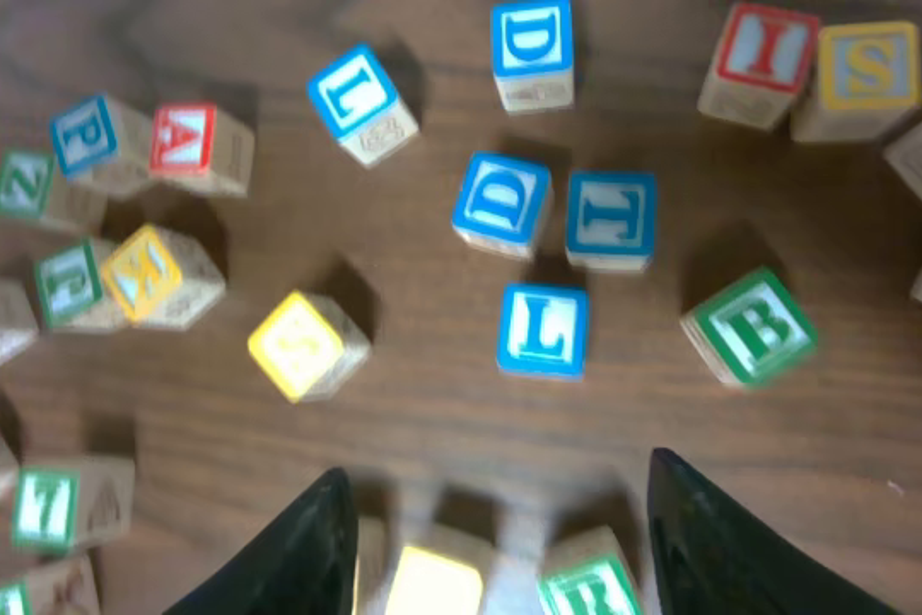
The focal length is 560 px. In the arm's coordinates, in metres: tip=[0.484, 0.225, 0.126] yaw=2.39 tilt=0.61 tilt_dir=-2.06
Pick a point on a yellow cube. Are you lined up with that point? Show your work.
Yellow cube: pixel (294, 344)
Going straight down, the gripper lands at: (542, 444)
Gap right in the image: about -0.092 m
Gap up in the image: about 0.037 m
Image right, in the arm's axes = (cos(yaw), sin(yaw)) = (cos(2.39), sin(2.39)) = (-0.731, 0.683)
Image up, in the arm's axes = (-sin(yaw), cos(yaw)) = (-0.683, -0.731)
Move = gap right * image right + gap up * image up = -0.092 * (-0.731, 0.683) + 0.037 * (-0.683, -0.731) = (0.042, -0.090) m
Goal = tip + move = (0.484, 0.225) + (0.042, -0.090) = (0.526, 0.135) m
Length of the move = sqrt(0.042^2 + (-0.090)^2) = 0.099 m
Lined up (within 0.02 m)? 0.099 >= 0.02, so no
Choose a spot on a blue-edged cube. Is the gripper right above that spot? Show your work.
Blue-edged cube: pixel (366, 117)
Going straight down, the gripper lands at: (542, 444)
Gap right in the image: about -0.066 m
Gap up in the image: about 0.126 m
Image right, in the arm's axes = (cos(yaw), sin(yaw)) = (cos(2.39), sin(2.39)) = (-0.731, 0.683)
Image up, in the arm's axes = (-sin(yaw), cos(yaw)) = (-0.683, -0.731)
Move = gap right * image right + gap up * image up = -0.066 * (-0.731, 0.683) + 0.126 * (-0.683, -0.731) = (-0.038, -0.137) m
Goal = tip + move = (0.484, 0.225) + (-0.038, -0.137) = (0.446, 0.088) m
Length of the move = sqrt((-0.038)^2 + (-0.137)^2) = 0.142 m
Lined up (within 0.02 m)? 0.142 >= 0.02, so no
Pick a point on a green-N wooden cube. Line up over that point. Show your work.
Green-N wooden cube: pixel (750, 330)
Going straight down, the gripper lands at: (542, 444)
Gap right in the image: about 0.073 m
Gap up in the image: about 0.041 m
Image right, in the arm's axes = (cos(yaw), sin(yaw)) = (cos(2.39), sin(2.39)) = (-0.731, 0.683)
Image up, in the arm's axes = (-sin(yaw), cos(yaw)) = (-0.683, -0.731)
Move = gap right * image right + gap up * image up = 0.073 * (-0.731, 0.683) + 0.041 * (-0.683, -0.731) = (-0.081, 0.020) m
Goal = tip + move = (0.484, 0.225) + (-0.081, 0.020) = (0.403, 0.245) m
Length of the move = sqrt((-0.081)^2 + 0.020^2) = 0.083 m
Lined up to begin with (within 0.02 m)? 0.083 >= 0.02, so no
